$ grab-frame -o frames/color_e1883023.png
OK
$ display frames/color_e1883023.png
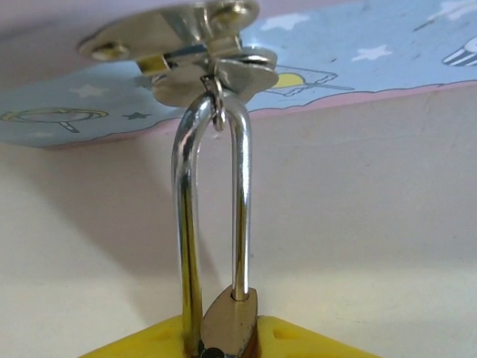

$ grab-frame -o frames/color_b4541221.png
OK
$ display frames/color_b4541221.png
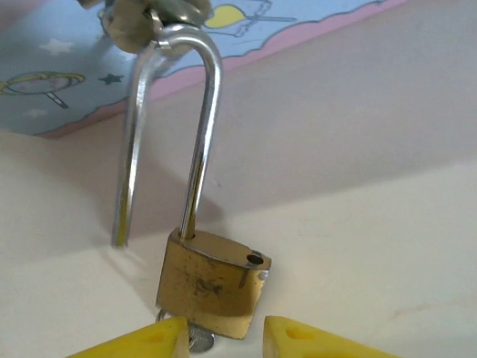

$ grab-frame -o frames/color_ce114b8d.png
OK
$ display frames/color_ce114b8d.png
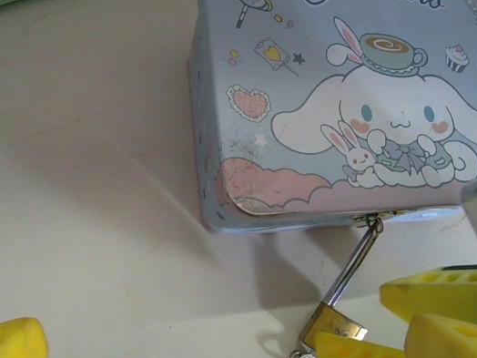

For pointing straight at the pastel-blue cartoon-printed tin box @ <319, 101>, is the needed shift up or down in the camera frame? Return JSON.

{"value": "up"}

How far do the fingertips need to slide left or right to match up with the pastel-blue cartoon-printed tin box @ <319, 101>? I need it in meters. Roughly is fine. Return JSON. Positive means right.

{"right_m": 0.04}

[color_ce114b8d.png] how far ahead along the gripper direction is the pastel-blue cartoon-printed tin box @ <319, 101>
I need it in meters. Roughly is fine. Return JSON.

{"value_m": 0.10}

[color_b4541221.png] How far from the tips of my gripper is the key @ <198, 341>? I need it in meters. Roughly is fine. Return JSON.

{"value_m": 0.03}

